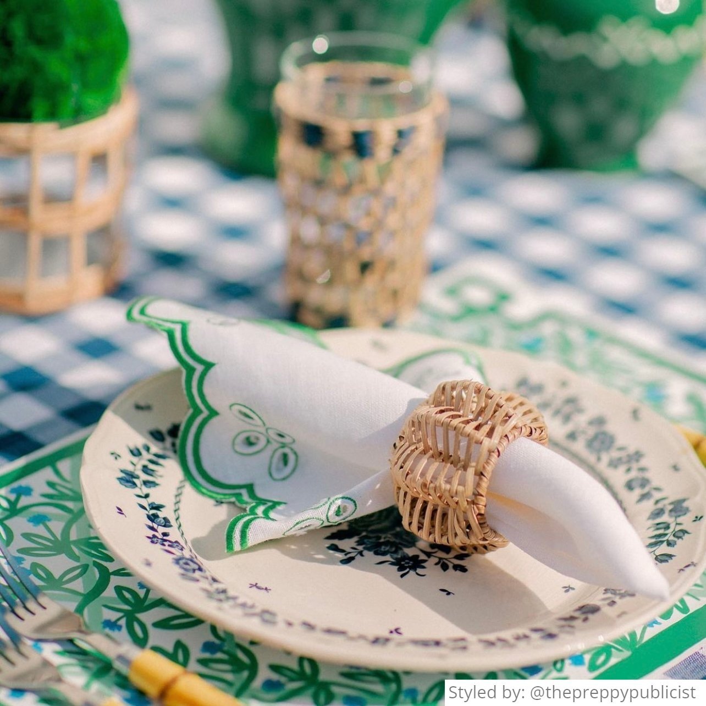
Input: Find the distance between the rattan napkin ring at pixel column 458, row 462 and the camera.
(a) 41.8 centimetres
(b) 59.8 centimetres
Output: (b) 59.8 centimetres
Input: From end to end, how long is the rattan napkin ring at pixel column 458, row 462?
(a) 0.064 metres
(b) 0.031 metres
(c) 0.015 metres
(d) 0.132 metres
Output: (a) 0.064 metres
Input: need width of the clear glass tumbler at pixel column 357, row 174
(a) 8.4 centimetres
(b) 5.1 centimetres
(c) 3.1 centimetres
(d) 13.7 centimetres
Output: (a) 8.4 centimetres
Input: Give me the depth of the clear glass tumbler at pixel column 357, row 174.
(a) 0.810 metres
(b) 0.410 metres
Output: (a) 0.810 metres
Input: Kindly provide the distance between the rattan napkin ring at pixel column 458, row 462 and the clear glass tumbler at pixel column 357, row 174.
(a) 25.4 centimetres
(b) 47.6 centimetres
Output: (a) 25.4 centimetres
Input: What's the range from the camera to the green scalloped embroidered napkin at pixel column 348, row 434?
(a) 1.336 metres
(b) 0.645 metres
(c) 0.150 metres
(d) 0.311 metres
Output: (b) 0.645 metres
